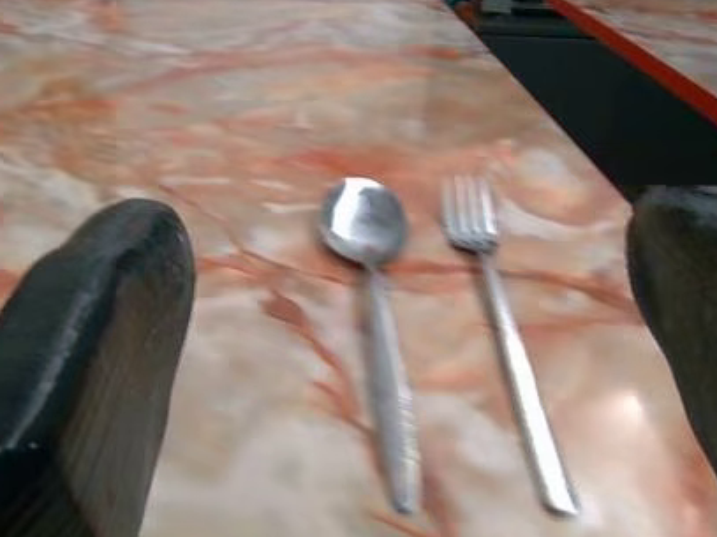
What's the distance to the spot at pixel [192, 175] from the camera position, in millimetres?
388 mm
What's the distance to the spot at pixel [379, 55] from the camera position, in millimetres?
614 mm
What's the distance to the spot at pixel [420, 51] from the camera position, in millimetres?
633 mm
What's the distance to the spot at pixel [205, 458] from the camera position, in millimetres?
215 mm
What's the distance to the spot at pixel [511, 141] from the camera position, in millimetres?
451 mm
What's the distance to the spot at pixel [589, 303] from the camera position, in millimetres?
298 mm
